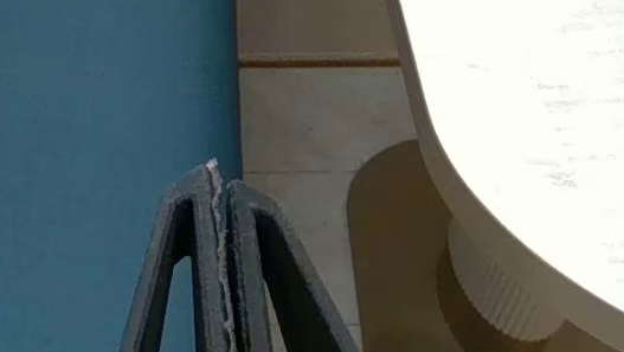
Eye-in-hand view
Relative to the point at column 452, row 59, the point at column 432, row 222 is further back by 1.0m.
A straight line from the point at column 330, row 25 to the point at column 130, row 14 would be 0.8m long.
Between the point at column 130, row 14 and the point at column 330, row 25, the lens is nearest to the point at column 130, row 14.
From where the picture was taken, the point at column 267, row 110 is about 1.7m away.
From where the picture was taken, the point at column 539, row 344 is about 1.2m away.
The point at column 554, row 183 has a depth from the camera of 0.4m.
